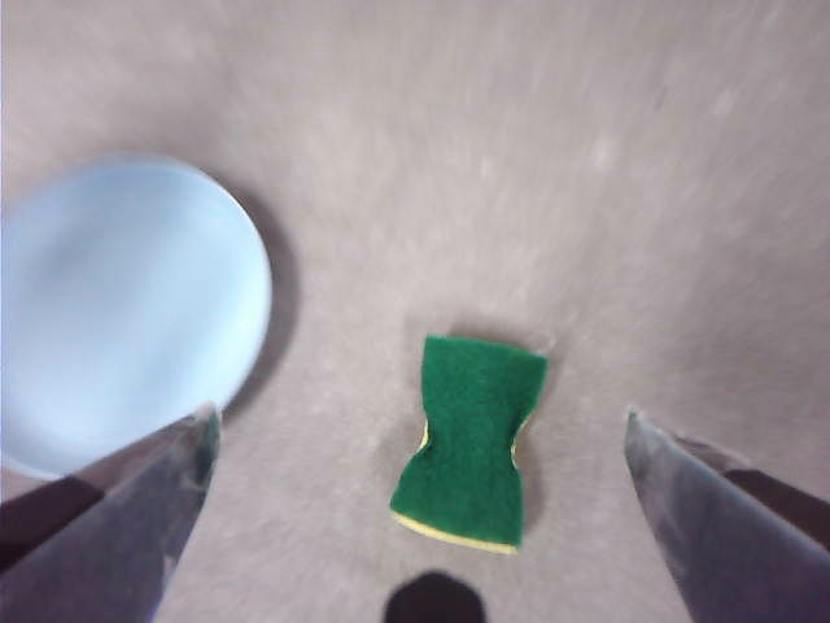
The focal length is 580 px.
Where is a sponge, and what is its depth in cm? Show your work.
Position in the image: (459, 487)
Edges: (451, 541), (492, 343)
Apparent size = sqrt((492 - 451)^2 + (541 - 343)^2) = 202 px
Physical size: about 9.9 cm
Depth = focal length * physical size / apparent size = 580 * 9.9 / 202 = 28.4 cm
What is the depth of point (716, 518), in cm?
9.9
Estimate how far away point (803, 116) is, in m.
0.377
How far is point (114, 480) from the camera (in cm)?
9.3
